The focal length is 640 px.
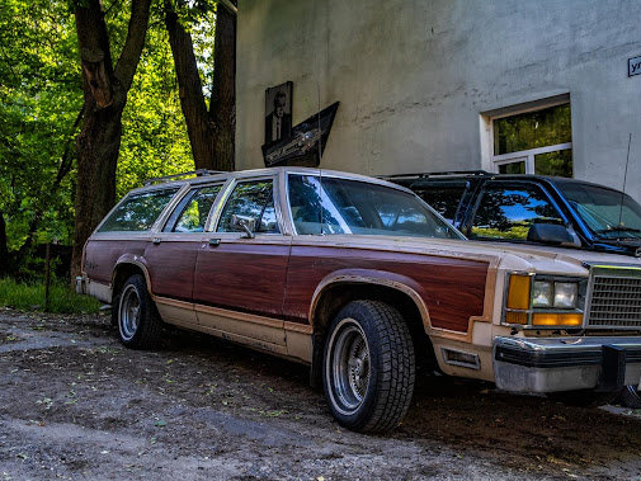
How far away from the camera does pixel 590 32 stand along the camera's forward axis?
772 cm

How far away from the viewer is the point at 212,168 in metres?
11.6

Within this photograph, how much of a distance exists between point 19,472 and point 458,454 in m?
2.11

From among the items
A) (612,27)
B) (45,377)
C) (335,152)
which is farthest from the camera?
(335,152)

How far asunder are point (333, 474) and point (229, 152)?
945 centimetres

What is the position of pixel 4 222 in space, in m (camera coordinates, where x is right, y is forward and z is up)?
(-7.58, 15.12, 0.43)

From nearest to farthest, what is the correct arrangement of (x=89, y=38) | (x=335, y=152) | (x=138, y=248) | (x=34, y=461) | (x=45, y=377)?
(x=34, y=461) < (x=45, y=377) < (x=138, y=248) < (x=89, y=38) < (x=335, y=152)

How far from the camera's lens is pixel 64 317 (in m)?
7.97

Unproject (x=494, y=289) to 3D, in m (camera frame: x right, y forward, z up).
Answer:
(0.83, 3.03, -0.24)

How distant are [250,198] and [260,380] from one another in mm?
1403

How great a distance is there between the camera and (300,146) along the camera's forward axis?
11.7 metres

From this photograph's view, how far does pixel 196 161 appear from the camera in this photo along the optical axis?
1184 centimetres

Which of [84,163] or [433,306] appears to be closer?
[433,306]

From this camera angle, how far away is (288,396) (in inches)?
172

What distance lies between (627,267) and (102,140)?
812 cm

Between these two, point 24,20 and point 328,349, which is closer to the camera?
point 328,349

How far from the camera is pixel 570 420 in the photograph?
421 centimetres

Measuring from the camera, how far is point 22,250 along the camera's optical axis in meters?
15.2

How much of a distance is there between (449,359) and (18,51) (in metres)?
14.3

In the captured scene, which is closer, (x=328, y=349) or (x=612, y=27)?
(x=328, y=349)

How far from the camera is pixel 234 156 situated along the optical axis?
12879mm

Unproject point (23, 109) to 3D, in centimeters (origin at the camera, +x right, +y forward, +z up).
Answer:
(-703, 1498, 309)

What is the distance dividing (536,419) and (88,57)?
7750mm
